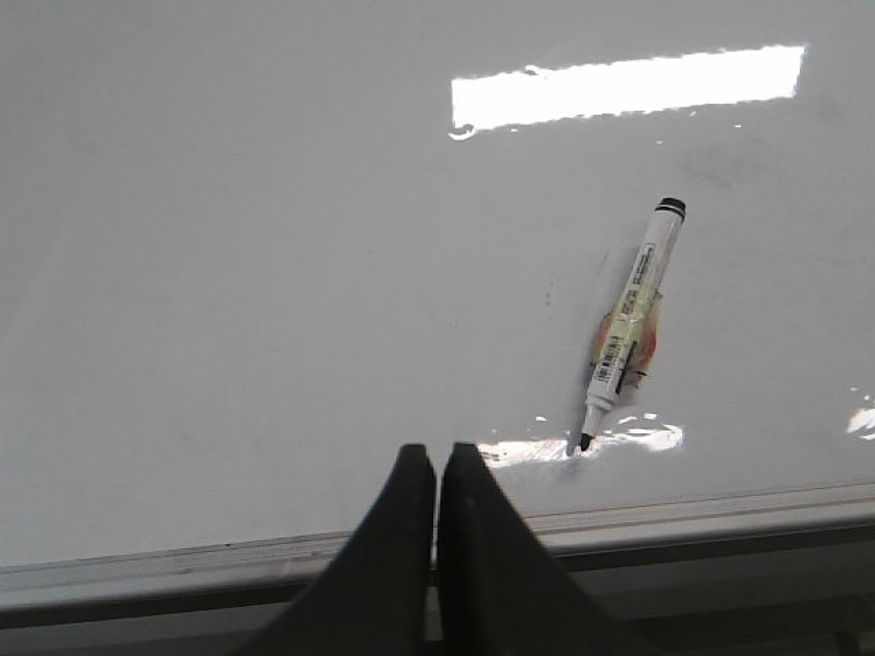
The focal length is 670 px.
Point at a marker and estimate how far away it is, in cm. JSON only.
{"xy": [624, 335], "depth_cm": 33.2}
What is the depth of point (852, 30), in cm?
41.7
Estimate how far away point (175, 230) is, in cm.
36.8
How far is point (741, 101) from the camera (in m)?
0.400
